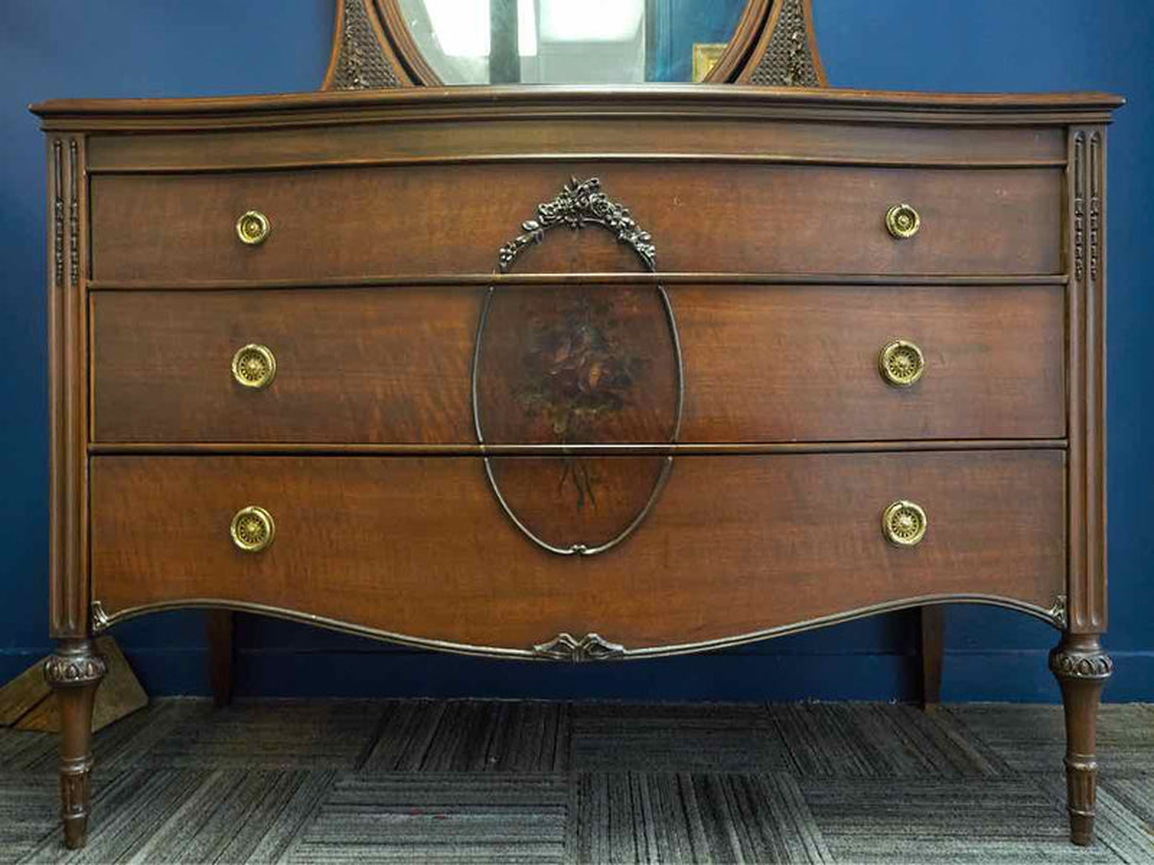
would the oval painted medallion be more than 0.53 meters across
a: Yes
b: No
b

Need the leg foot at (75,730)'s length.
a: 0.35 meters
b: 0.25 meters
c: 0.17 meters
b

What depth would a depth sensor at the camera report for the leg foot at (75,730)?
a: 5.61 meters
b: 1.37 meters
c: 3.51 meters
d: 2.19 meters
b

Of the drawer front at (720,351) and the oval painted medallion, name the bigger one.
a: the oval painted medallion
b: the drawer front
b

